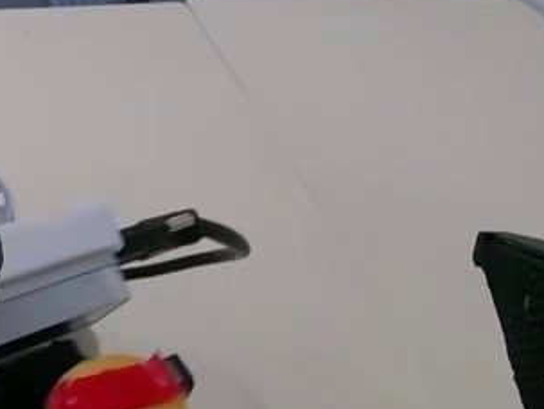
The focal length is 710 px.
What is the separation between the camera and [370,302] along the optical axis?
42.5 centimetres

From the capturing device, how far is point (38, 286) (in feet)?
0.70

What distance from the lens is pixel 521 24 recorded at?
2.576 ft

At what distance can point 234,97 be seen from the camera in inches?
23.27

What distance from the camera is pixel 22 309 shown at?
0.21 metres

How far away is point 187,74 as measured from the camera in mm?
611

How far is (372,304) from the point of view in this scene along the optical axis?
0.42 metres

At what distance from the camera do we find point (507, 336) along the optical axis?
0.10m

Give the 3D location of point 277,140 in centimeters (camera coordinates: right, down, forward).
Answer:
(0.3, -4.9, 55.0)

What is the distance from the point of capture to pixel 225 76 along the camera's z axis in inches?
24.30
